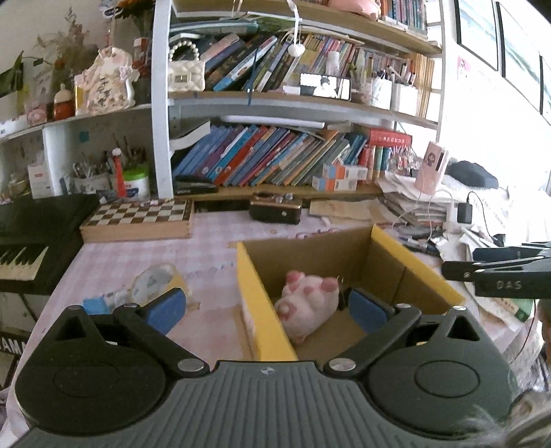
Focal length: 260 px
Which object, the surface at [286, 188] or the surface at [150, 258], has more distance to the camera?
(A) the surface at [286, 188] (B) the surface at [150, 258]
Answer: A
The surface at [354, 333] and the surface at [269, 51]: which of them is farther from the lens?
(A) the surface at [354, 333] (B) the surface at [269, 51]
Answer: B
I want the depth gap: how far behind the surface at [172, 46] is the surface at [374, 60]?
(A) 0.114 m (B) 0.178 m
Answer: A
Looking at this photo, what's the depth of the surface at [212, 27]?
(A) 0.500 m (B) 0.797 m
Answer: A
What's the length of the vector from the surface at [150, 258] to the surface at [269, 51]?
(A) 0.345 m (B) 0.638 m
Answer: B
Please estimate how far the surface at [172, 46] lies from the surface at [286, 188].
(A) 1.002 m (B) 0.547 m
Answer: B
